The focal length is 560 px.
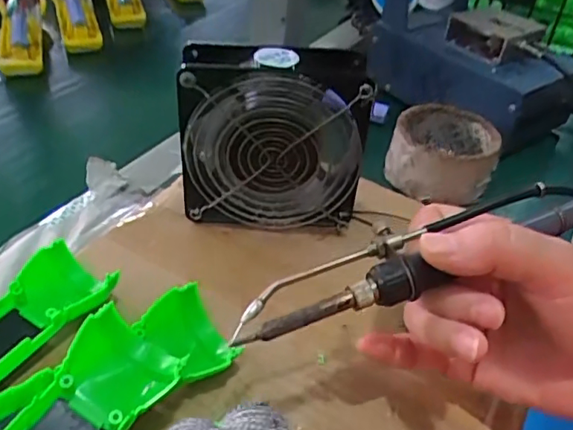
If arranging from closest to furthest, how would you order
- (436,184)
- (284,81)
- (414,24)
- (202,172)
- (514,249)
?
(514,249) < (284,81) < (202,172) < (436,184) < (414,24)

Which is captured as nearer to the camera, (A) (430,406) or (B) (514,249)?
(B) (514,249)

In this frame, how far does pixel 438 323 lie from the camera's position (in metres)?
0.255

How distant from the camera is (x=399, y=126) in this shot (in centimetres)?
44.1

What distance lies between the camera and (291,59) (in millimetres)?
344

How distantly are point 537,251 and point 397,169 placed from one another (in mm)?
220

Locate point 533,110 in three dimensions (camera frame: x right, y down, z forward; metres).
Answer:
(0.211, -0.090, 0.478)

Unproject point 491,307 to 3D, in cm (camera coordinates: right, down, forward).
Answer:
(9.0, 4.1, 24.5)

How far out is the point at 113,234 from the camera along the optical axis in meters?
0.391

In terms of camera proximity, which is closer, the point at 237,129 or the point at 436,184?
the point at 237,129

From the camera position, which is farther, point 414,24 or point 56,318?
point 414,24

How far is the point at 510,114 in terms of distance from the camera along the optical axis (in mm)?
466

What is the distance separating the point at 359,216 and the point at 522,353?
0.554 ft

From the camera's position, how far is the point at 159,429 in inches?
11.19

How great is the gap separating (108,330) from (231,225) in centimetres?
14.1

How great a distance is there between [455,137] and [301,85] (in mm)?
201

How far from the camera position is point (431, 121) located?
0.478m

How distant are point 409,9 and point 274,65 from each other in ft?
0.772

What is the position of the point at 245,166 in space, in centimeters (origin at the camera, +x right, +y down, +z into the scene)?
(-2.7, -3.2, 37.0)

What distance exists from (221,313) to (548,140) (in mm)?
374

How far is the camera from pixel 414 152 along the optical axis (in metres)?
0.426

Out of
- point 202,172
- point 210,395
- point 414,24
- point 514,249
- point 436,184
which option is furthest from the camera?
point 414,24

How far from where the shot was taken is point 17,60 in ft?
1.973
